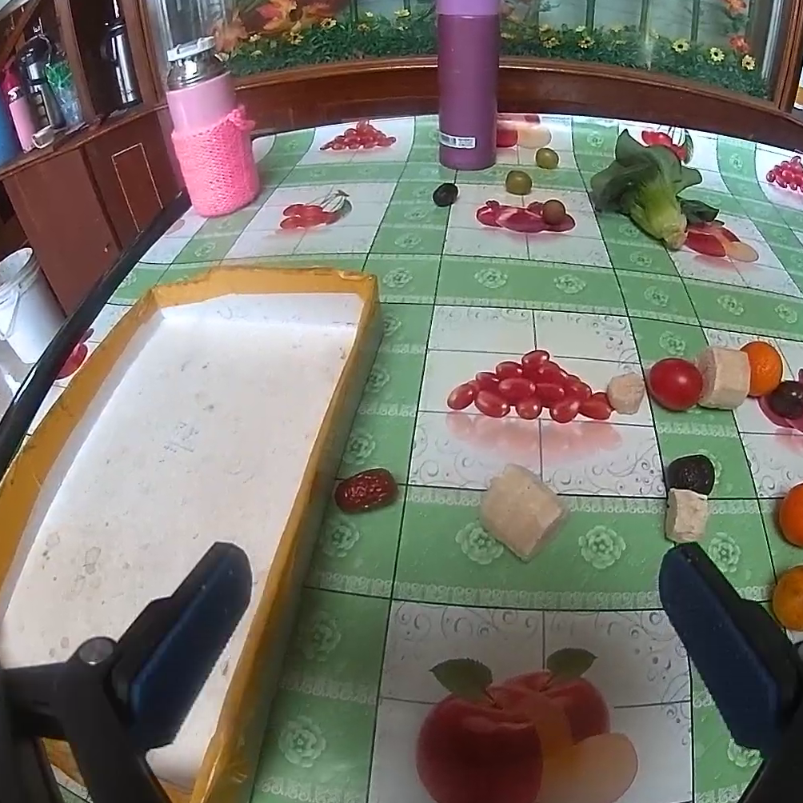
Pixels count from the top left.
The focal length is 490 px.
Would sliding the tan cube at (521, 511) a little rightward in the image bring it nearer to the tomato at (672, 377)?
yes

If I exchange the positions of the tan cube at (521, 511) and the tomato at (672, 377), which way does the tomato at (672, 377) travel in this photo, left or right?
left

